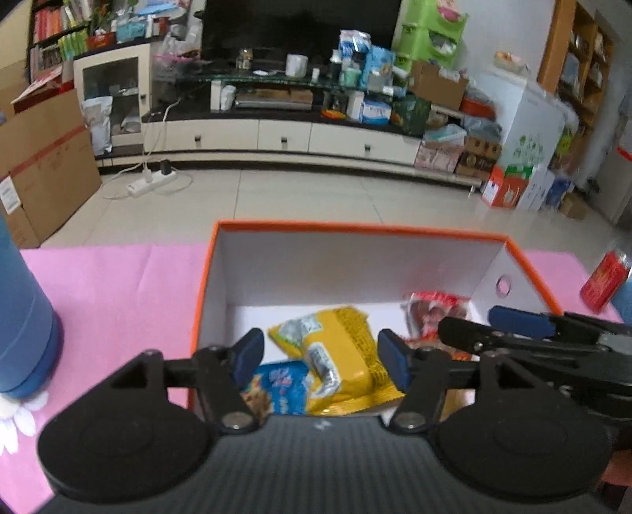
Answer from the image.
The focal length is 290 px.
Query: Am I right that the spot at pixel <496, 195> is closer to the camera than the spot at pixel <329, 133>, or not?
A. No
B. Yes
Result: A.
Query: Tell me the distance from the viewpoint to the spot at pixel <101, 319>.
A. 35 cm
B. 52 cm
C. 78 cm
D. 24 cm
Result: D.
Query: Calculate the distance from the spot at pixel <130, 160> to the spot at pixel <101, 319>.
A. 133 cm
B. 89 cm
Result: A.
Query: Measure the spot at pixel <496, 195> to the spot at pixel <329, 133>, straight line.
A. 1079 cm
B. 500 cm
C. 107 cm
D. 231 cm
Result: C.
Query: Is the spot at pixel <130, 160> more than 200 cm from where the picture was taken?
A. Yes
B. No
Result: B.
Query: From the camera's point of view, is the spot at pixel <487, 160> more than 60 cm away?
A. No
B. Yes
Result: B.
